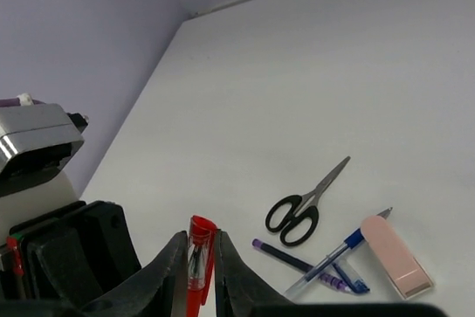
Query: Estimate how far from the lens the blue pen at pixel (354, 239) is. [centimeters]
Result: Roughly 31.3 cm.
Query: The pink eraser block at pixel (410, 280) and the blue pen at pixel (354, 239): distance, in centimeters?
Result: Close to 6.6 cm.
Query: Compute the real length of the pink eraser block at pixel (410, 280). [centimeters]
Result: Best guess, 6.5 cm.
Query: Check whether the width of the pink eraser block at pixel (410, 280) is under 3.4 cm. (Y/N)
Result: Y.
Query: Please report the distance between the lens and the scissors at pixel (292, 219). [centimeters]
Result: 37.0 cm, roughly.
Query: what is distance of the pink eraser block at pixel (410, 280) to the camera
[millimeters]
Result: About 253 mm from the camera.
